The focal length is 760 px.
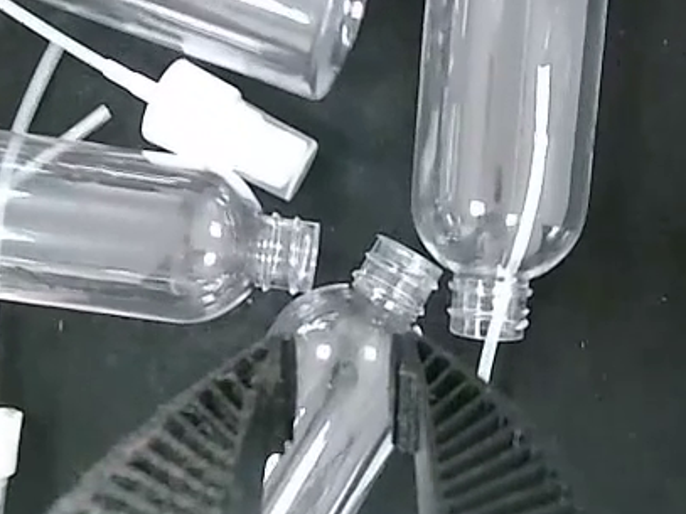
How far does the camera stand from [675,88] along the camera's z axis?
18.7 cm

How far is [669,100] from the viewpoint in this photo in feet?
0.616

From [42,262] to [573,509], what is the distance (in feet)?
0.432

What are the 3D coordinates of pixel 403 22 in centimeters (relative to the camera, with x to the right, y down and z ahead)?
(1.5, -6.0, 19.5)

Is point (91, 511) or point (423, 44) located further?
point (423, 44)

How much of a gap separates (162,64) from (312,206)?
0.055m

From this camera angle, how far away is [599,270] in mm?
193

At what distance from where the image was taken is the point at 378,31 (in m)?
0.196

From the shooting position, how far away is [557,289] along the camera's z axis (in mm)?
194

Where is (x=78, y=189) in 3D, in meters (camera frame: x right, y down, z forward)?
(-0.061, -0.015, 0.178)

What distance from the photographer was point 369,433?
170mm

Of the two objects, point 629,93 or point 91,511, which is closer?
point 91,511

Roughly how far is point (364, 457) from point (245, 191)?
0.069 m

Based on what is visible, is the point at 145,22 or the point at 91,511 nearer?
the point at 91,511

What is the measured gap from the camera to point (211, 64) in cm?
20.2

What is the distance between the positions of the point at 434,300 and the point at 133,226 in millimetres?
77

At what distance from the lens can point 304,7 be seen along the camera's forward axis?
167 millimetres

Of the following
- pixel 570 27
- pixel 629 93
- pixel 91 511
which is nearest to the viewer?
pixel 91 511

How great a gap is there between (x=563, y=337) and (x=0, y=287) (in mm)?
138

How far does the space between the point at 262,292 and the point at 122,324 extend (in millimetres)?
40

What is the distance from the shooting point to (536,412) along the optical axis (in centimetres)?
19.7

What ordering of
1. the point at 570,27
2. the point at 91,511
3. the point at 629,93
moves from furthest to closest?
the point at 629,93, the point at 570,27, the point at 91,511

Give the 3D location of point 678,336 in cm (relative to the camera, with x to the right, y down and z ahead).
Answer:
(8.4, 2.0, 19.1)
